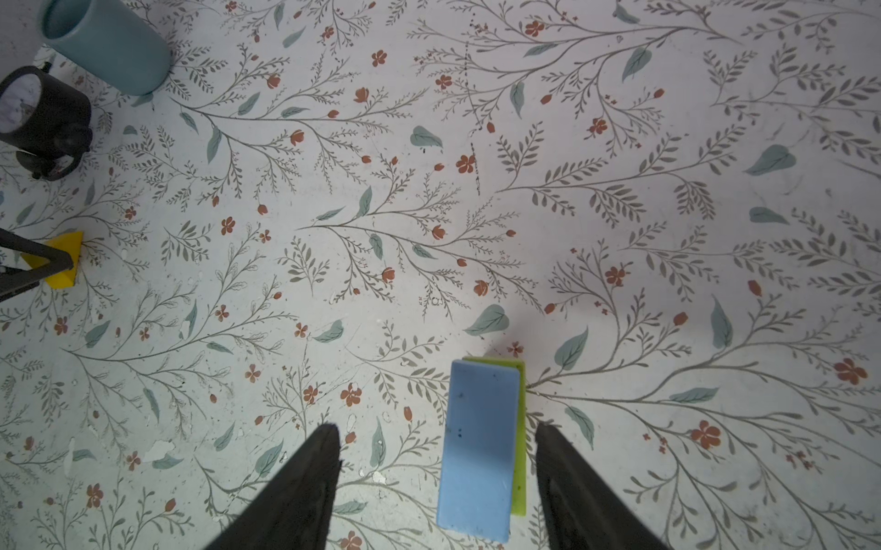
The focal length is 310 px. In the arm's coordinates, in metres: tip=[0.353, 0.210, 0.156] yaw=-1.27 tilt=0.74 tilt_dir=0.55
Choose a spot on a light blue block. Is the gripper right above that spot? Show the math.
Light blue block: at (484, 386)
Where the gripper would land: (453, 418)
Error right in the image ≈ 0.013 m
Error up in the image ≈ 0.012 m
Image right, in the arm's axes = (cos(yaw), sin(yaw)) = (cos(-1.27), sin(-1.27)) = (0.296, -0.955)
Image up, in the arm's axes = (-sin(yaw), cos(yaw)) = (0.955, 0.296)
Move = error right · image right + error up · image up = 0.013 · (0.296, -0.955) + 0.012 · (0.955, 0.296) = (0.015, -0.009) m
Goal = tip + move = (0.353, 0.210) + (0.015, -0.009) = (0.368, 0.201) m
Distance to move = √(0.015² + (-0.009)²) = 0.017 m
Lined up (within 0.02 m)? 0.017 < 0.02, so yes
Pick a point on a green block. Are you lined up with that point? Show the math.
Green block: at (518, 489)
Where the gripper would land: (453, 418)
Error right in the image ≈ 0.024 m
Error up in the image ≈ -0.030 m
Image right, in the arm's axes = (cos(yaw), sin(yaw)) = (cos(-1.27), sin(-1.27)) = (0.296, -0.955)
Image up, in the arm's axes = (-sin(yaw), cos(yaw)) = (0.955, 0.296)
Move = error right · image right + error up · image up = 0.024 · (0.296, -0.955) + (-0.030) · (0.955, 0.296) = (-0.022, -0.032) m
Goal = tip + move = (0.353, 0.210) + (-0.022, -0.032) = (0.331, 0.178) m
Distance to move = √((-0.022)² + (-0.032)²) = 0.039 m
Lined up (within 0.02 m)? 0.039 ≥ 0.02, so no
